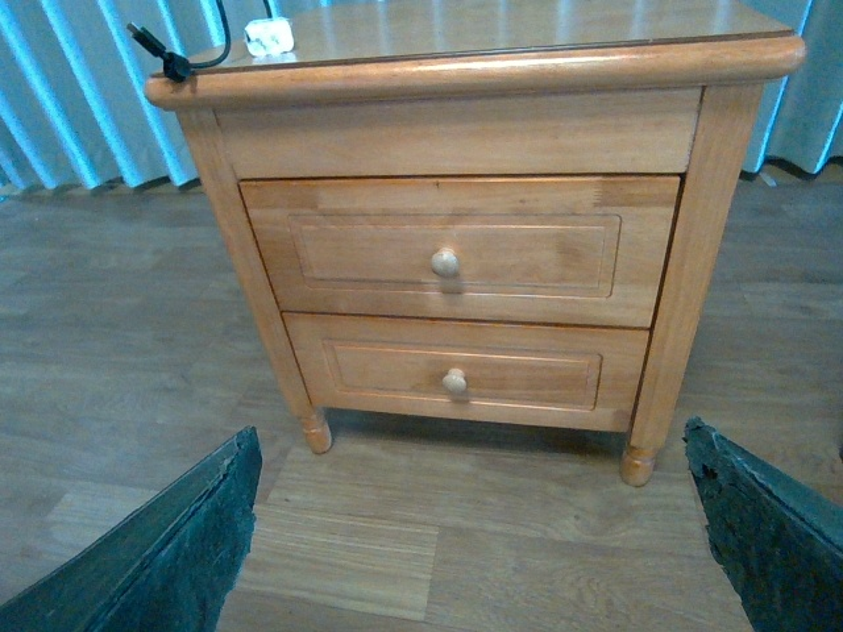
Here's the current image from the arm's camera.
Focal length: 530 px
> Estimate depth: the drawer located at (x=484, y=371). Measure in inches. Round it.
roughly 22in
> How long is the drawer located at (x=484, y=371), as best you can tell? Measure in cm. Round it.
roughly 37cm
